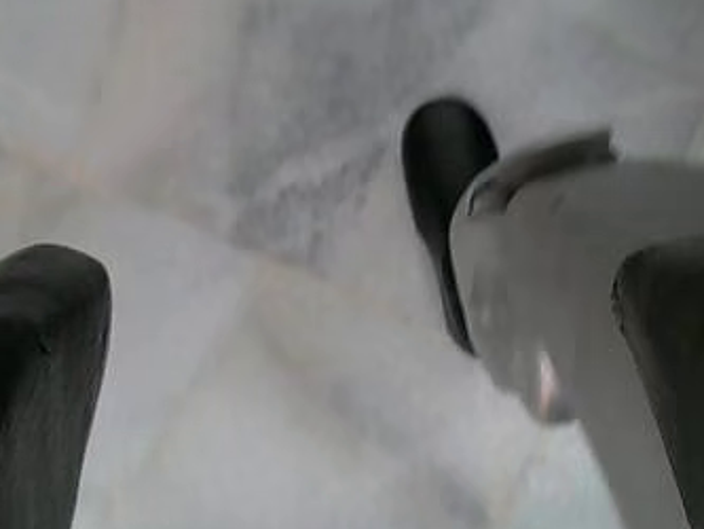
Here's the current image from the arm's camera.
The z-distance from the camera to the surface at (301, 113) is 0.611 m.
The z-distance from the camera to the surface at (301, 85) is 0.607 m.
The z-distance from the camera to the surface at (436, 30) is 0.601 m.
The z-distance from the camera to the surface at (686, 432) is 0.092 m.
